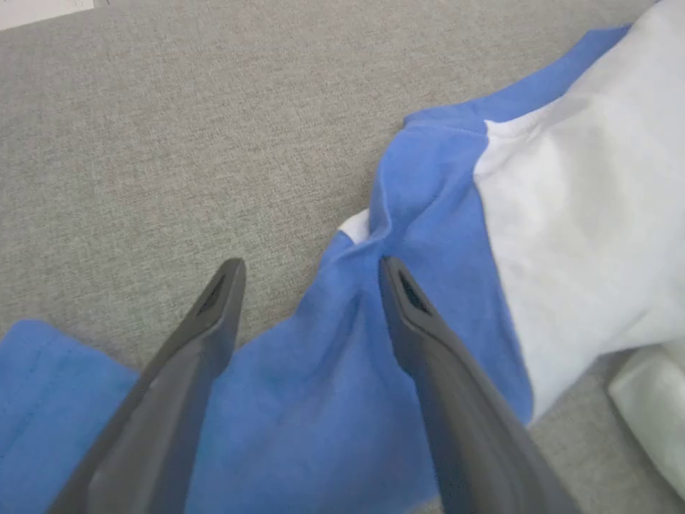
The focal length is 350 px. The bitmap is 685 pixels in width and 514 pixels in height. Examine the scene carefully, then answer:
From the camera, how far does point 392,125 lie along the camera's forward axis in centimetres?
16.1

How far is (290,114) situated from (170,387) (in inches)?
5.00

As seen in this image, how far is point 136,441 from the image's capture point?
0.057 metres

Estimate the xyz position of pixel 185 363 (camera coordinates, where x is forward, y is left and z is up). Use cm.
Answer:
(7.2, 3.4, -2.3)

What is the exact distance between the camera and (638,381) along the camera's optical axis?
0.411 feet

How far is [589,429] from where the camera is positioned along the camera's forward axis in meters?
0.123

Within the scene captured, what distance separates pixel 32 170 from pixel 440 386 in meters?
0.165

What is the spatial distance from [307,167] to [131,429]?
11.2 centimetres

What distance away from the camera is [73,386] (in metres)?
0.094

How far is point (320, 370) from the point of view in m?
0.107

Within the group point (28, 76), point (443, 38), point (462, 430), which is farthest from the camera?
point (443, 38)

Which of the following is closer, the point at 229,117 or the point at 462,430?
the point at 462,430

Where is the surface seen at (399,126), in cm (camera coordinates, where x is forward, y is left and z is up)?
(16.1, -2.5, 6.0)

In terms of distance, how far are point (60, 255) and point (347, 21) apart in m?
0.186

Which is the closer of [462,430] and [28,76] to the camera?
[462,430]

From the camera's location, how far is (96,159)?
0.131 metres

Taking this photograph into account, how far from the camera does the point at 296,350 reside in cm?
10.4

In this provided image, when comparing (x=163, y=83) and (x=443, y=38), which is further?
(x=443, y=38)

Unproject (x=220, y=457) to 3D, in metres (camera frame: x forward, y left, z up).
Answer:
(0.093, 0.033, -0.055)

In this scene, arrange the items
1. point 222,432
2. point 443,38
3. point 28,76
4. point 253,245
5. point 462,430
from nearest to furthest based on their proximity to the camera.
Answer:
point 462,430, point 222,432, point 253,245, point 28,76, point 443,38

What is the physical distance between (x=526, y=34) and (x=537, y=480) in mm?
235

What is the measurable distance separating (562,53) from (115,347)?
263mm

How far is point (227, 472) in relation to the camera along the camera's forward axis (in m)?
0.092
